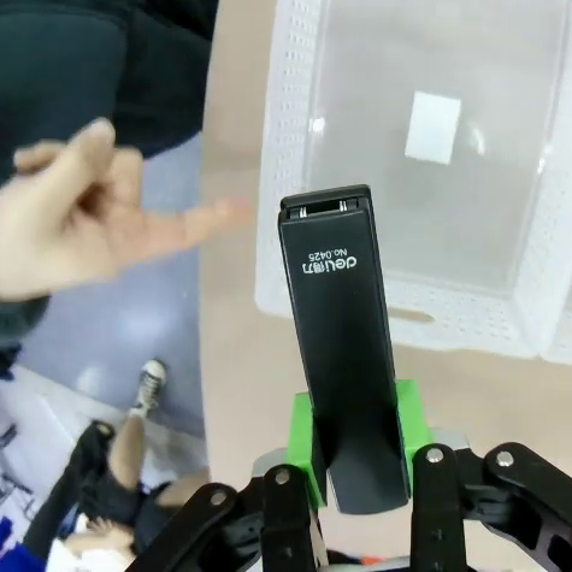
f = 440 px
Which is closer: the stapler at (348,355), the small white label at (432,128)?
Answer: The stapler
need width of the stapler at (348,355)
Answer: 27 mm
